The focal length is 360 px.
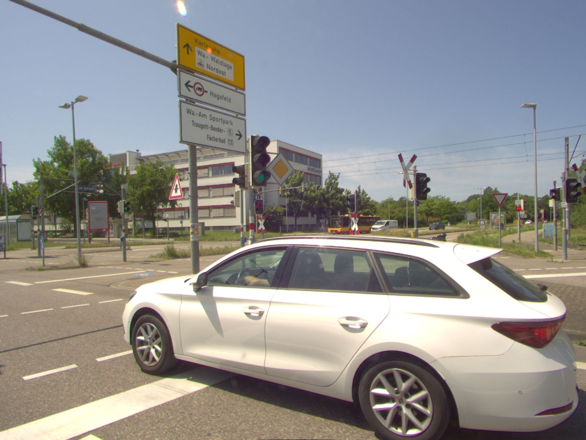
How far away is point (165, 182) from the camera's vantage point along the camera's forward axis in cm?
5134

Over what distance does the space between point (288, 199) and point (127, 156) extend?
33189 millimetres

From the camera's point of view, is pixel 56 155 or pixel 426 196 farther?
pixel 56 155

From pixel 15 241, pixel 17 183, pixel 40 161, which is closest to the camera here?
pixel 15 241

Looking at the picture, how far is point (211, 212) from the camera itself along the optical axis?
58.9 meters

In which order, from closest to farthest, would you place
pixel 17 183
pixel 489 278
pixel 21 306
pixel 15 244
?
1. pixel 489 278
2. pixel 21 306
3. pixel 15 244
4. pixel 17 183

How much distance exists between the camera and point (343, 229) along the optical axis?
53.8 meters

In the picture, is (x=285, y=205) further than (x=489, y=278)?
Yes

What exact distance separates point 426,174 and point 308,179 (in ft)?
186

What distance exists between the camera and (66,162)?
2267 inches

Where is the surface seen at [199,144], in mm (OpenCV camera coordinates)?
(-2509, -1948, 9726)

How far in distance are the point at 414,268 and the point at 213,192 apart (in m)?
57.9

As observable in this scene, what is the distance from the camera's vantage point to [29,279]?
11.7 meters

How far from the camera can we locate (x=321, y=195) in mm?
65747

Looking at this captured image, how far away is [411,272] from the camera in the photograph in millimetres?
2777

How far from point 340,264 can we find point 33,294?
8.71m

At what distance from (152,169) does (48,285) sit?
1586 inches

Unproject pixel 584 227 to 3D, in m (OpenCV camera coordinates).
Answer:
(30.15, 0.74, 36.84)

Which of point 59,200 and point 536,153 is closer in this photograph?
point 536,153

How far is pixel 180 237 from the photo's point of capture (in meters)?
48.5

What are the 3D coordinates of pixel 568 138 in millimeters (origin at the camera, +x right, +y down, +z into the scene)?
(20340, -5753, 26345)

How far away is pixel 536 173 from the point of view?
1703 centimetres

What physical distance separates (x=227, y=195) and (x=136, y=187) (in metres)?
13.8
